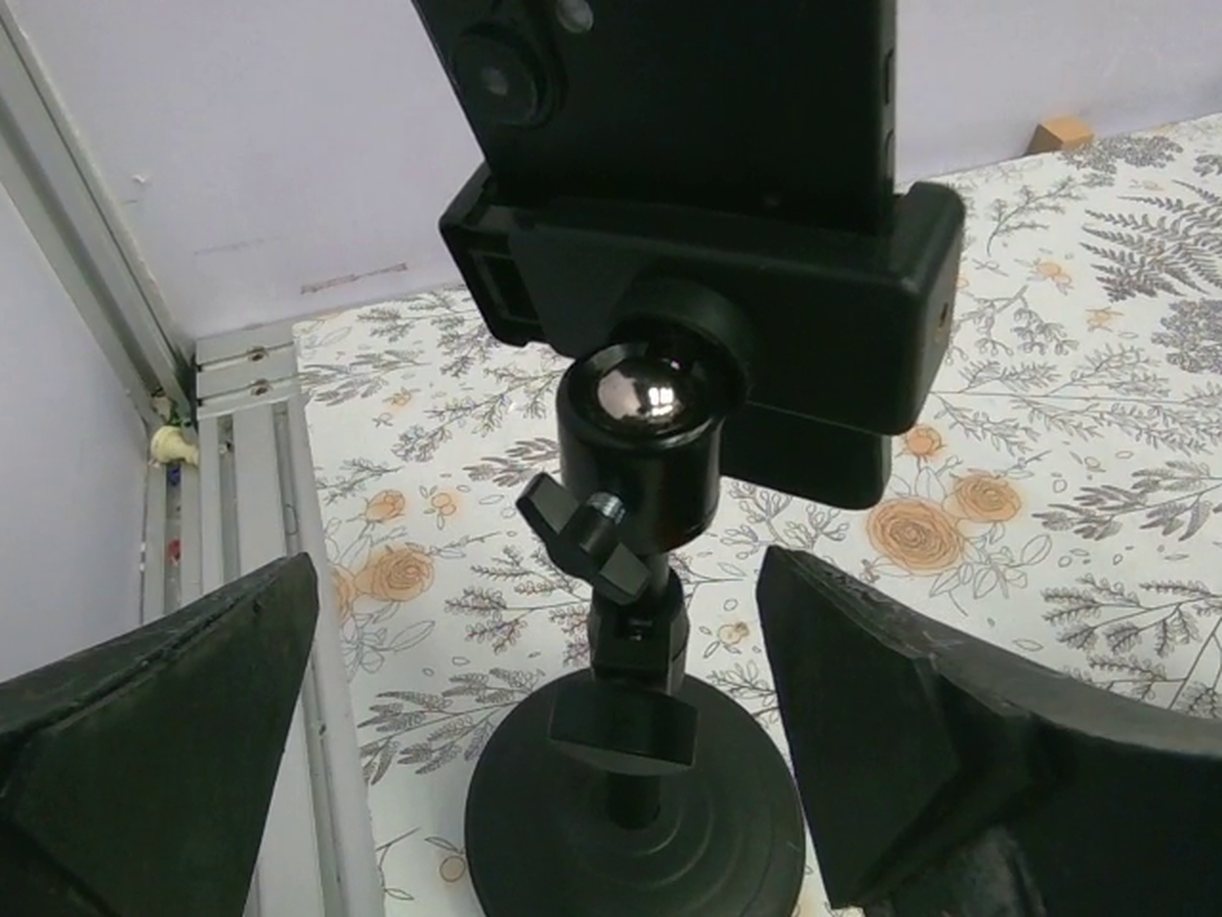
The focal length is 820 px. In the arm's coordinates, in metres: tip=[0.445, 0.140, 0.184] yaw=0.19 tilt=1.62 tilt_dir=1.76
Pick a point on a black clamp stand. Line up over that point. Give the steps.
Black clamp stand: at (634, 803)
Where the gripper would land: (577, 850)
Error right in the picture ~ 0.019 m
Error up in the picture ~ 0.009 m
Picture right, in the arm's axes = (cos(yaw), sin(yaw)) = (cos(0.19), sin(0.19)) = (0.982, 0.189)
Picture up, in the arm's axes = (-sin(yaw), cos(yaw)) = (-0.189, 0.982)
Move = error right * picture right + error up * picture up = 0.019 * (0.982, 0.189) + 0.009 * (-0.189, 0.982) = (0.017, 0.012) m
Goal = tip + move = (0.445, 0.140) + (0.017, 0.012) = (0.462, 0.152) m
Length of the move = sqrt(0.017**2 + 0.012**2) = 0.021 m
Lined up to begin with (within 0.02 m)? 0.021 >= 0.02, so no
